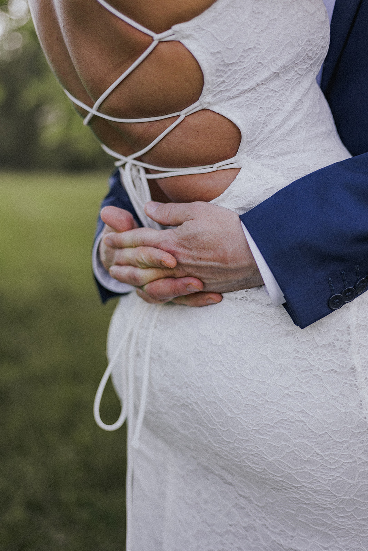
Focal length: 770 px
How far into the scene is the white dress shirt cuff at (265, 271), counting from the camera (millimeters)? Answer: It's roughly 838 millimeters from the lens.
